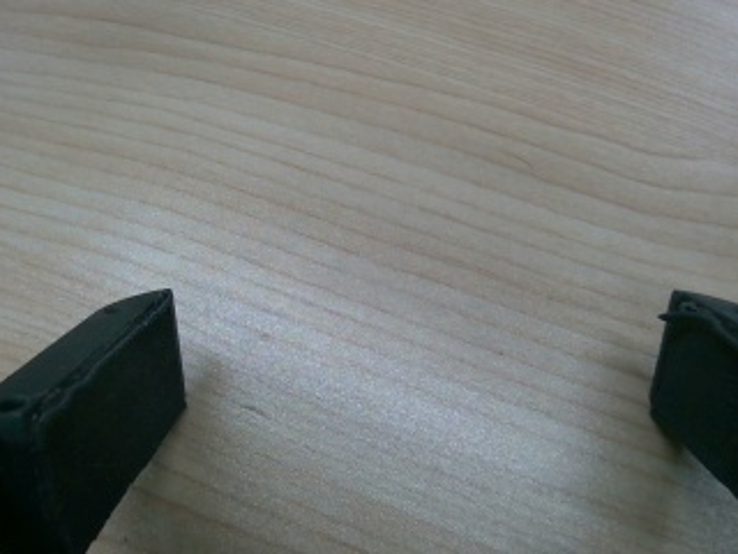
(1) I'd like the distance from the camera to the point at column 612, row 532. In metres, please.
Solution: Approx. 0.086 metres
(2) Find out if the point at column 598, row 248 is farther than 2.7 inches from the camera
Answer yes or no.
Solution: Yes
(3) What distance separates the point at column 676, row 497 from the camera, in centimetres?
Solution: Approx. 8.8 centimetres
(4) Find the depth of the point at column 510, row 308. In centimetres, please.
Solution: Approx. 10.5 centimetres
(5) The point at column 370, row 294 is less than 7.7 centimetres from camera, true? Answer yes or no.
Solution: No
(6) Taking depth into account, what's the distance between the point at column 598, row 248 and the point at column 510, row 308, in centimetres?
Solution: Approx. 2.6 centimetres
